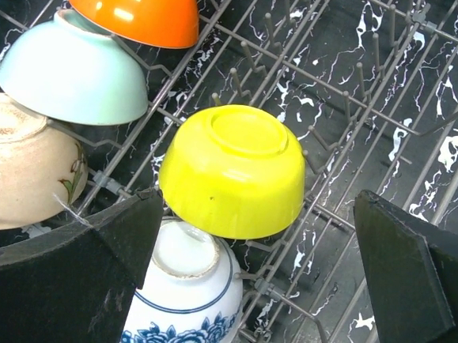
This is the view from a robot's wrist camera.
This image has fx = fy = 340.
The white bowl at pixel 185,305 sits 20.9 cm from the camera.
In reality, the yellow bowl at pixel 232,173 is 10.0 cm wide.
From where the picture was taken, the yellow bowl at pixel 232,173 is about 21.7 cm away.
